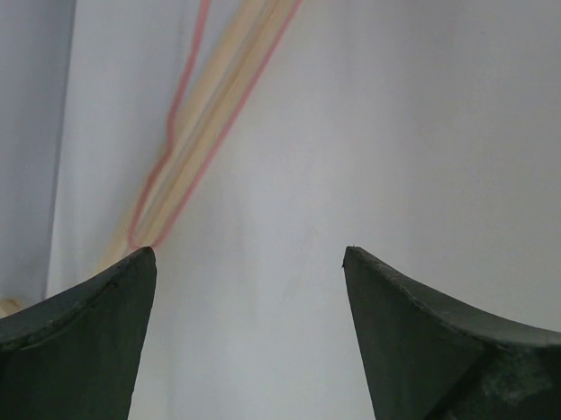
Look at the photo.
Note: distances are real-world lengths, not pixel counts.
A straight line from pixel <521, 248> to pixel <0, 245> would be 53.2 cm long.
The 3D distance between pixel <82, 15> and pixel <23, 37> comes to 8.6 cm.
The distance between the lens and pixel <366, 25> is 31.7 cm.
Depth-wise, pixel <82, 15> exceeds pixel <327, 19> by 14.2 cm.
